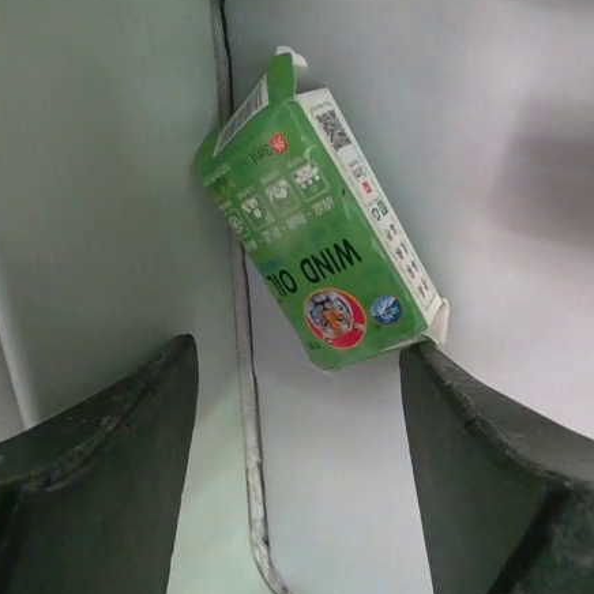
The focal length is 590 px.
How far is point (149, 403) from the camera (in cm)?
10.2
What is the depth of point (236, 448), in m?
0.188
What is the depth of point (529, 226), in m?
0.125
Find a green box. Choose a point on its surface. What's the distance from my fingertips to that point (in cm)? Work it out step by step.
Where the fingertips would meet: pixel (297, 347), depth ≈ 14.9 cm
Green box: pixel (282, 168), depth ≈ 12.5 cm
Forward = object depth − fingertip depth = 12.5 − 14.9 = -2.4 cm
Right of the fingertips ≈ -0.3 cm
Down from the fingertips ≈ -4.1 cm
Total distance = √(forward² + right² + down²) = √((-2.4)² + (-0.3)² + (-4.1)²) = 4.8 cm
